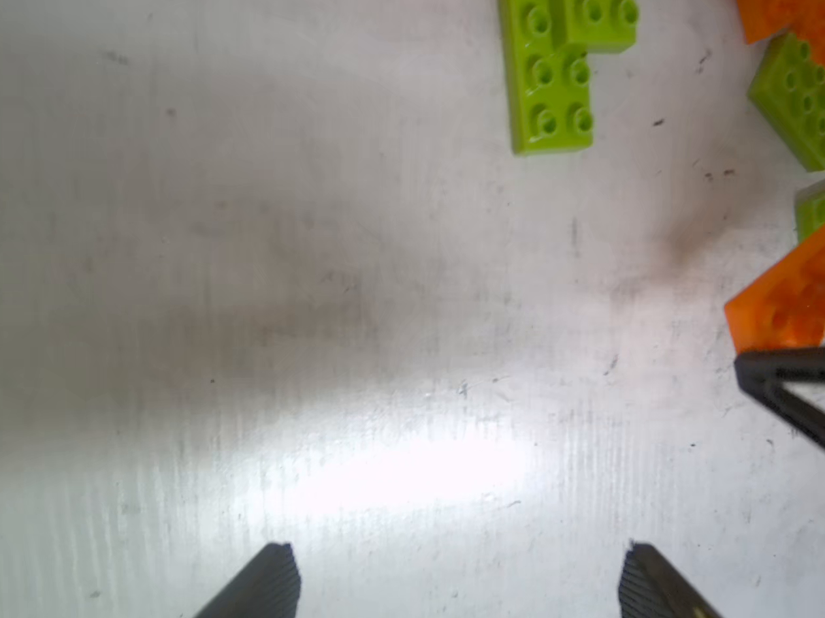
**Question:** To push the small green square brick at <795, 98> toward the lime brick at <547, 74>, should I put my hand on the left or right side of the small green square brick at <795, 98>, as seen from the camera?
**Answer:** right

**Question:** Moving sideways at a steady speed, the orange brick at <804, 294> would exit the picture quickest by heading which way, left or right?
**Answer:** right

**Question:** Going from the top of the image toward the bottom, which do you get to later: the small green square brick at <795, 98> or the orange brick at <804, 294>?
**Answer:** the orange brick

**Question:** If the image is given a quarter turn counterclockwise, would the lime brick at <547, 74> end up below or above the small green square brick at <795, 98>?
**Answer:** below

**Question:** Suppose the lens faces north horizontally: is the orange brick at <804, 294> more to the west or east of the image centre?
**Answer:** east

